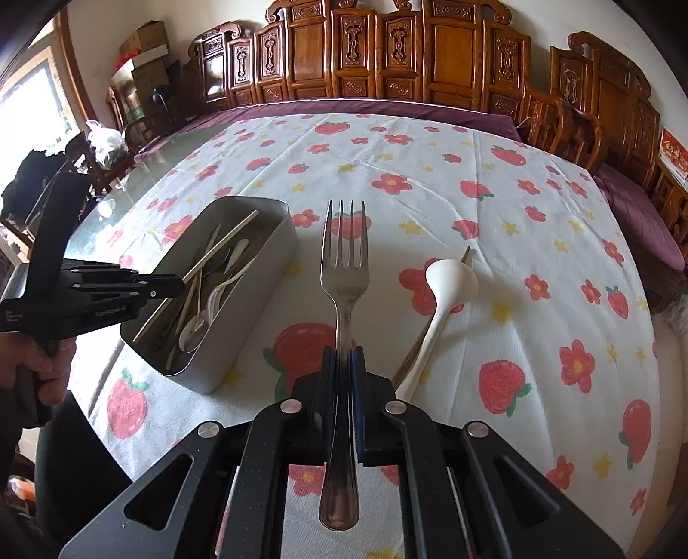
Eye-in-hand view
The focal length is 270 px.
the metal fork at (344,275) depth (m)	0.15
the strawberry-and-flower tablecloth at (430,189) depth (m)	0.34
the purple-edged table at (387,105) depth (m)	0.90
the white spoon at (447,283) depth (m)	0.22
